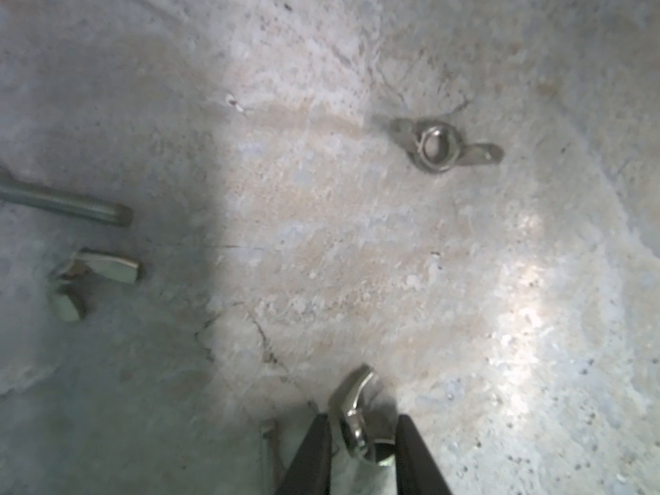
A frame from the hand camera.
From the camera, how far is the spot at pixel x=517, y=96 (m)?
About 0.082m
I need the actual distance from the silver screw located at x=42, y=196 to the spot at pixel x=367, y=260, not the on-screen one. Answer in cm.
About 9.5cm
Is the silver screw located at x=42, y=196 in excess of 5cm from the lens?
Yes
